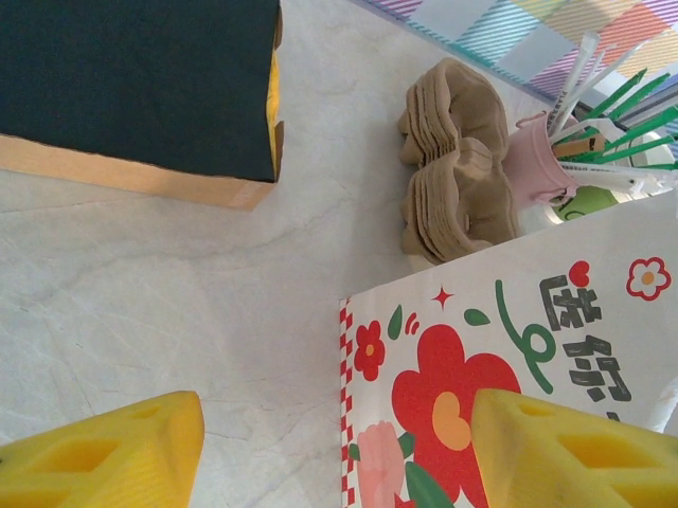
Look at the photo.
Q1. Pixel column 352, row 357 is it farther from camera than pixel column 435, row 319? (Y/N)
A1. Y.

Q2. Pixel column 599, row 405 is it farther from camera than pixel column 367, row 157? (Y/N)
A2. N.

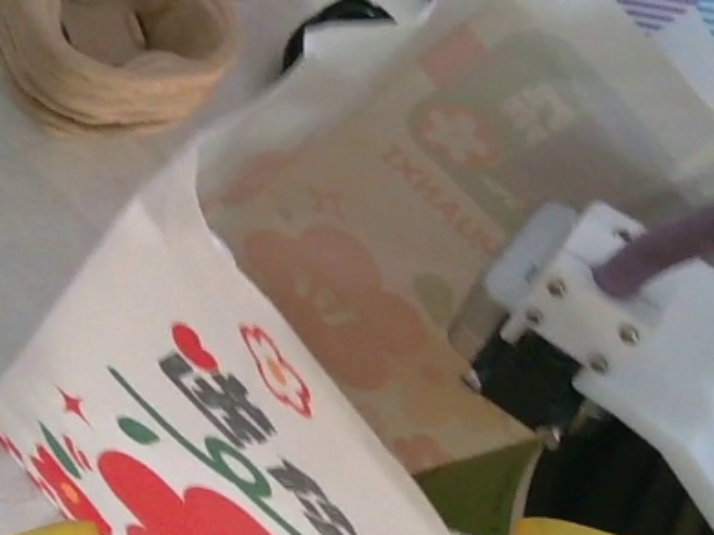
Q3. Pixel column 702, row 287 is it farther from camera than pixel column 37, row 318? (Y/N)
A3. N.

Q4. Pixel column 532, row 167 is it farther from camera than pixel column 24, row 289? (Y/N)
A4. N.

